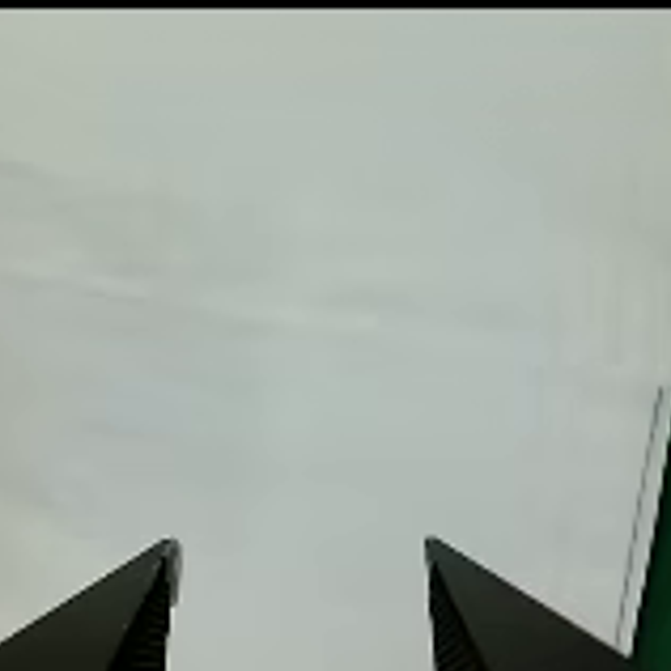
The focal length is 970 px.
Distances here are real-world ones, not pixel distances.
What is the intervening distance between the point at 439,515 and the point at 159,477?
0.103 metres

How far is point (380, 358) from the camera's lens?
1.103ft

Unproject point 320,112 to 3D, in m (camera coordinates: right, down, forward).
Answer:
(-0.005, -0.075, 0.336)

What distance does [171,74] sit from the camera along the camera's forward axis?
34.5cm

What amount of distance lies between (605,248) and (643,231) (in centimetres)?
1.2

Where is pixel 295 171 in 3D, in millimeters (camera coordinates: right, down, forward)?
(-14, -56, 338)

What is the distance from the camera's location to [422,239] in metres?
0.331

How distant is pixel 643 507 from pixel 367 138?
0.152 m

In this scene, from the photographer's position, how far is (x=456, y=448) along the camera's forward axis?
0.332 meters

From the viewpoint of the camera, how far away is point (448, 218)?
329mm

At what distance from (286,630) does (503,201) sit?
0.168 m

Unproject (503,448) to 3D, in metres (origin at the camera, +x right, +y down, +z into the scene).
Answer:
(0.056, 0.038, 0.329)

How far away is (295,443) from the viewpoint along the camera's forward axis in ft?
1.128

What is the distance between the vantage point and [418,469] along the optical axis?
0.335 meters

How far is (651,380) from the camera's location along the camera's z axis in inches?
12.69

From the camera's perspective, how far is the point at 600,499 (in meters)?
0.326

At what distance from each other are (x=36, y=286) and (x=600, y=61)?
20.9cm

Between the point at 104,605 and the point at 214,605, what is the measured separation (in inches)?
9.10
